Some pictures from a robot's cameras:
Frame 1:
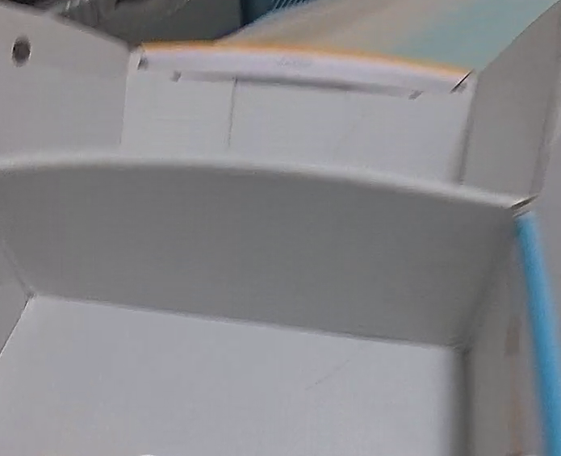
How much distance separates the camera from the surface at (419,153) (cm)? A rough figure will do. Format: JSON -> {"answer_cm": 45}
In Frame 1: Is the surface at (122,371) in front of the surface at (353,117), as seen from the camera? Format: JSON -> {"answer": true}
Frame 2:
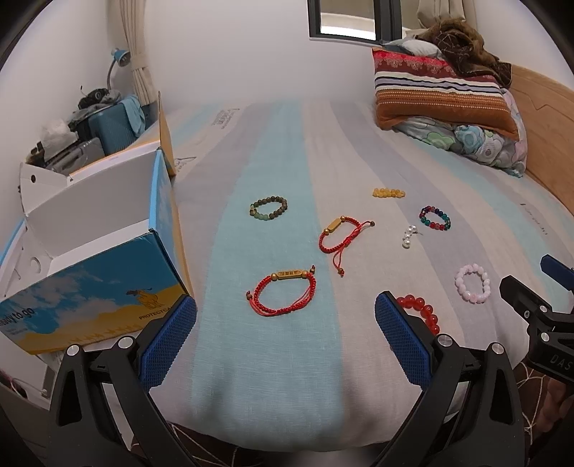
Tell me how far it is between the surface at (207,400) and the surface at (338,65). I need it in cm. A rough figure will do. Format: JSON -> {"answer_cm": 140}
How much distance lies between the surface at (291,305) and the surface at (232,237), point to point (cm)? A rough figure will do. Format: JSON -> {"answer_cm": 14}
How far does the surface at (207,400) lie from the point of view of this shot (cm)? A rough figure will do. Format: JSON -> {"answer_cm": 15}
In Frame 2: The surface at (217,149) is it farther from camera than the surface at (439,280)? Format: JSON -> {"answer": true}
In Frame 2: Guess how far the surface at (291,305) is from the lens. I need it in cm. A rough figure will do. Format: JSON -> {"answer_cm": 22}
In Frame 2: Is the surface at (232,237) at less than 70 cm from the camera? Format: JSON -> {"answer": true}
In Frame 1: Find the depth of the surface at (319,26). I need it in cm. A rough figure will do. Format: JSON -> {"answer_cm": 79}
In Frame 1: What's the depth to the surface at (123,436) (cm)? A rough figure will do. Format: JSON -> {"answer_cm": 27}
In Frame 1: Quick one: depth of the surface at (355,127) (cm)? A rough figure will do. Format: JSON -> {"answer_cm": 46}
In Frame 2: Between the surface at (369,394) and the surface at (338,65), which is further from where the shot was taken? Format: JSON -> {"answer": "surface at (338,65)"}
